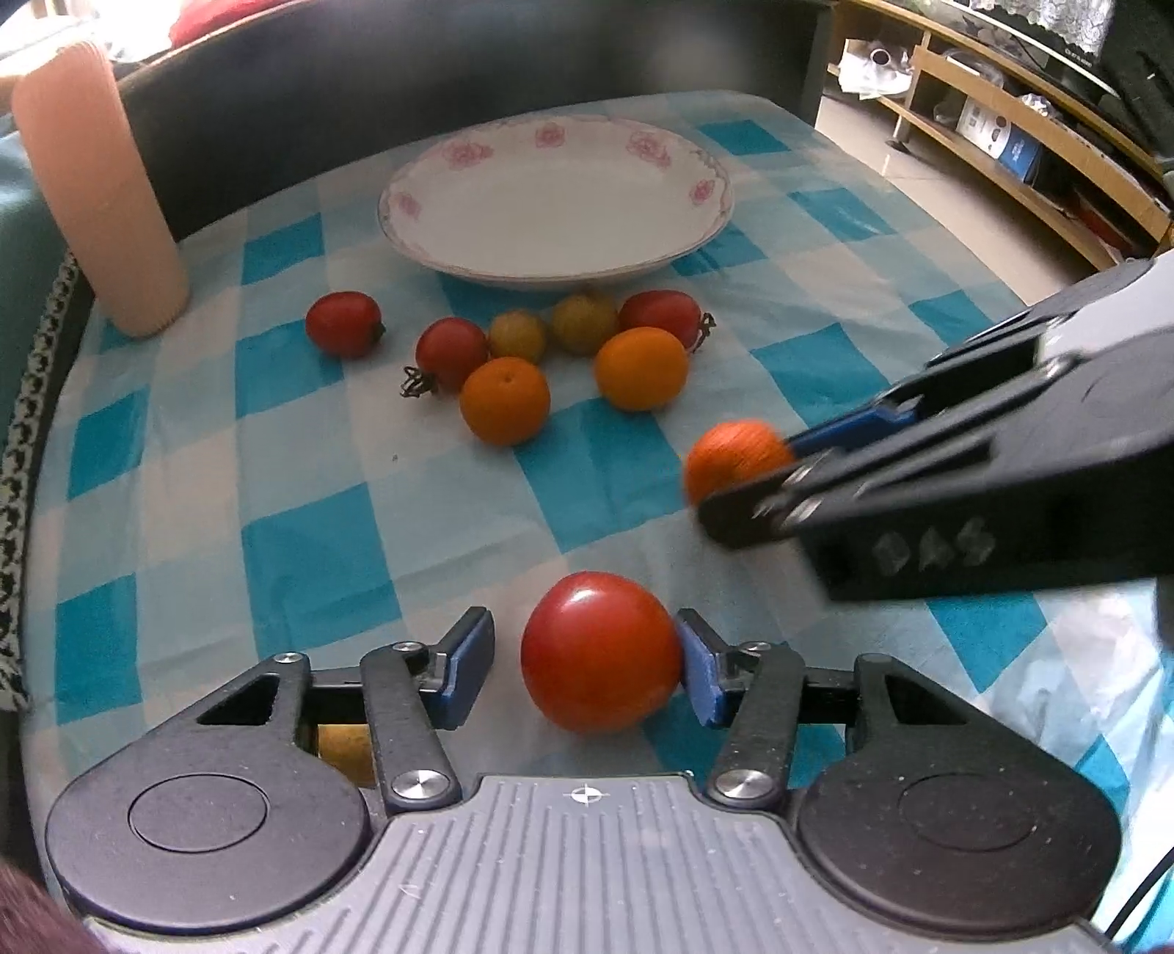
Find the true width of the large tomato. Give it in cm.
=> 4.0 cm
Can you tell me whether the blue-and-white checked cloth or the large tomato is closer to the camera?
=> the large tomato
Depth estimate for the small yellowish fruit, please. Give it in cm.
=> 12.7 cm
